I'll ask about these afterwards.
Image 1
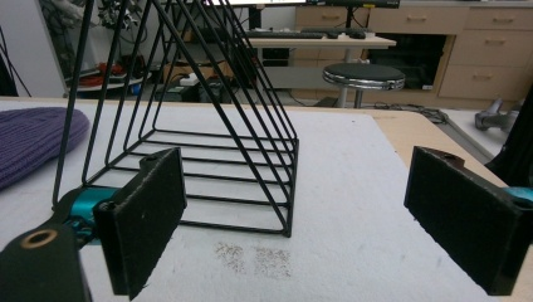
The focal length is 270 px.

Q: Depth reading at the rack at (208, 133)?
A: 36 cm
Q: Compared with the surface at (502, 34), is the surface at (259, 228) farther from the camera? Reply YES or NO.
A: NO
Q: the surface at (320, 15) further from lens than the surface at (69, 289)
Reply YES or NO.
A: YES
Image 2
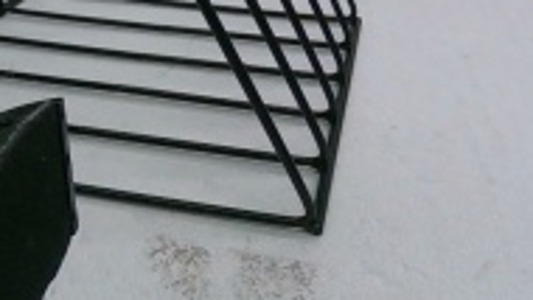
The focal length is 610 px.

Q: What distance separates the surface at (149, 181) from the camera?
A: 22 cm
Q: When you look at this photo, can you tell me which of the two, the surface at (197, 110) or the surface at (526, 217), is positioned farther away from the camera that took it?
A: the surface at (197, 110)
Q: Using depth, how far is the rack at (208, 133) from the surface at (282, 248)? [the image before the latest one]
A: 22 cm
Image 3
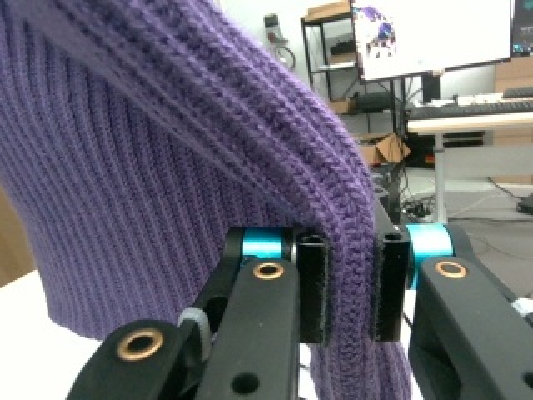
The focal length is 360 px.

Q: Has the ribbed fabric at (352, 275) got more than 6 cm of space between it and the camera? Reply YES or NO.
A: YES
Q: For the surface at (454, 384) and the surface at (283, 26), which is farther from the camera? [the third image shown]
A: the surface at (283, 26)
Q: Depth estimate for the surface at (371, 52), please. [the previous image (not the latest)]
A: 30 cm
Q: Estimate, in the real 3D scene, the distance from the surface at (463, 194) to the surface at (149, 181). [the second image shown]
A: 11 cm
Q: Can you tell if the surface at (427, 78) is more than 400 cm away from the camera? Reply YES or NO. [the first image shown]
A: NO
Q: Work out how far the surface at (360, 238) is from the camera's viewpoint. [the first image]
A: 20 cm
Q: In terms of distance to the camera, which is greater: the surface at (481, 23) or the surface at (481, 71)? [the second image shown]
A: the surface at (481, 23)
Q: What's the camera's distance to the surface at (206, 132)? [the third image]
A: 8 cm
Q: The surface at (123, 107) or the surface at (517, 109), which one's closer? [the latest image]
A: the surface at (123, 107)
